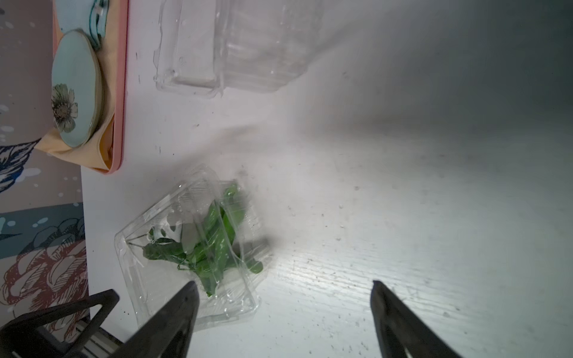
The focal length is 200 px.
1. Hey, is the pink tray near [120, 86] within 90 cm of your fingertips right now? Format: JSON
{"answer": true}
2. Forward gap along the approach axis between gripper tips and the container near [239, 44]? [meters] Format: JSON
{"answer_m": 0.21}
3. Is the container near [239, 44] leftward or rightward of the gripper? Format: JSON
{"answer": "left"}
